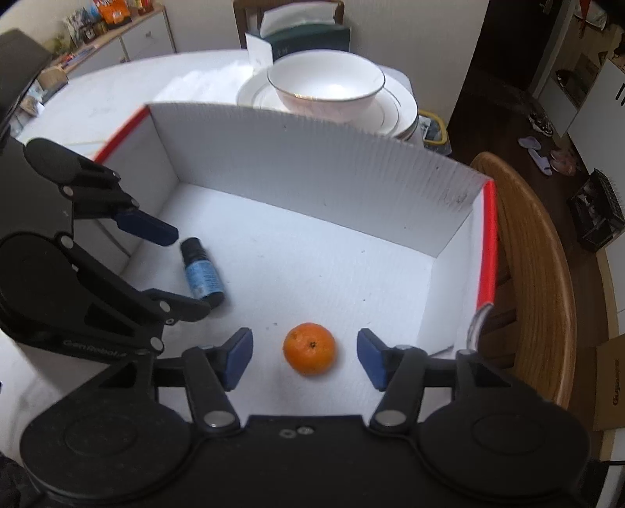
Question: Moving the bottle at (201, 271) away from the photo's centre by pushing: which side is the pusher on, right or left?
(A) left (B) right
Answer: B

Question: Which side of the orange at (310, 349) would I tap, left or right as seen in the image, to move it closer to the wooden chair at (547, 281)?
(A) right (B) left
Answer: B

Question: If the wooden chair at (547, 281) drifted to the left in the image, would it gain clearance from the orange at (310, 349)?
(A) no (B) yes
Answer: A

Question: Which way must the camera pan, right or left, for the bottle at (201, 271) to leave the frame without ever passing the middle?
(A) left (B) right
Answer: B

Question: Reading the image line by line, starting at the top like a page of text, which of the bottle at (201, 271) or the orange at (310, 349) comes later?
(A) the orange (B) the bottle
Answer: A

